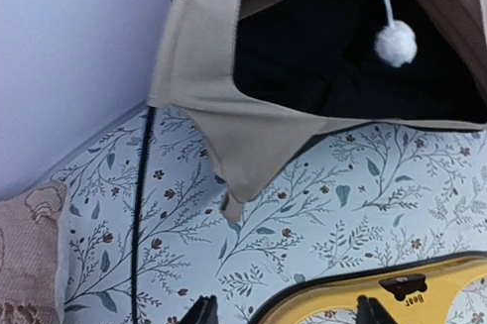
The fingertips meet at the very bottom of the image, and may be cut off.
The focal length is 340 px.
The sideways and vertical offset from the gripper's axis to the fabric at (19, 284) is 280mm left and 158mm down.
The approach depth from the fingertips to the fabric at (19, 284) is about 103mm.
